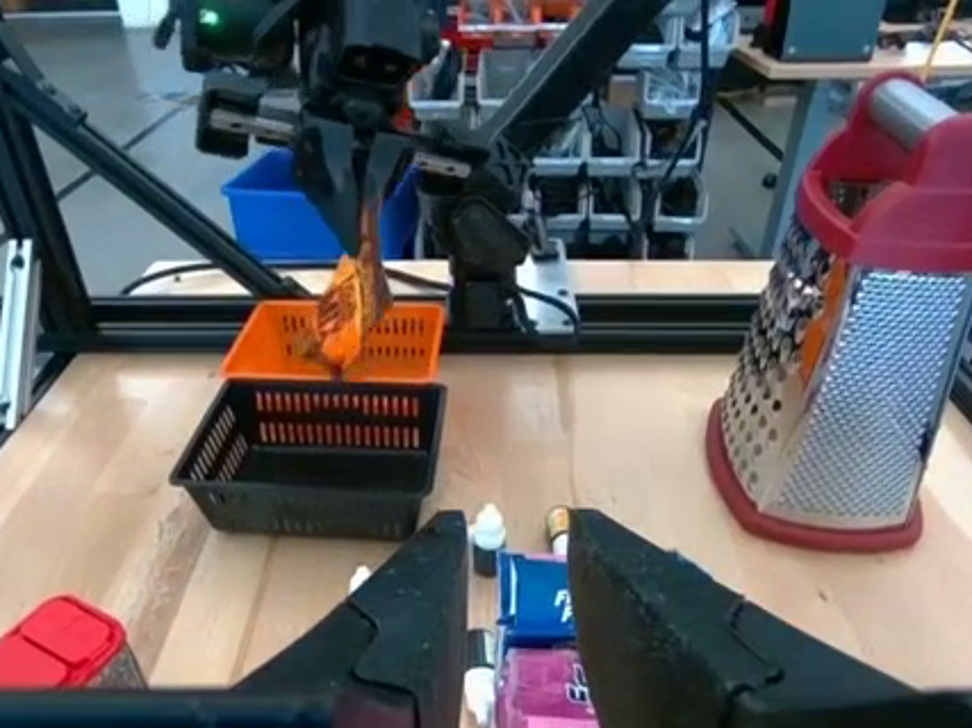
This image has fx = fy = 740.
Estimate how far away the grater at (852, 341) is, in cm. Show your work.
Physical size ≈ 25.2 cm
Endpoints: (794, 543), (925, 93)
Size in pixels = sqrt((925 - 794)^2 + (543 - 93)^2) = 469 px
Distance = focal length * physical size / size in pixels = 740 * 25.2 / 469 = 39.8 cm
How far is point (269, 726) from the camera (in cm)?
3.4
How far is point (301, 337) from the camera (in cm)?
59.7
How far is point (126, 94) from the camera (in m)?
4.532
